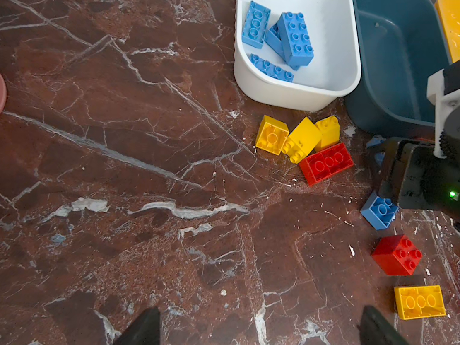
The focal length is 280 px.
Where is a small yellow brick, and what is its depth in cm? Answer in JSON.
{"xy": [273, 130], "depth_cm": 33.7}
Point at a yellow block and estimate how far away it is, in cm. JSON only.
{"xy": [420, 301], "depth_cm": 33.6}
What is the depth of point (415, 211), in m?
0.40
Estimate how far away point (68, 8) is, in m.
0.33
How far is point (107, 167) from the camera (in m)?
0.29
